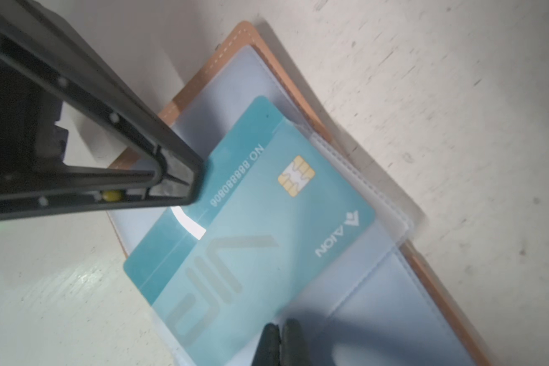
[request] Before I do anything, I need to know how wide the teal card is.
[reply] 4.5 centimeters, roughly.
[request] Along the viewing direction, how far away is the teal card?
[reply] Somewhere near 9.7 centimeters.
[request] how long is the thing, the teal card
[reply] Best guess, 8.0 centimeters.
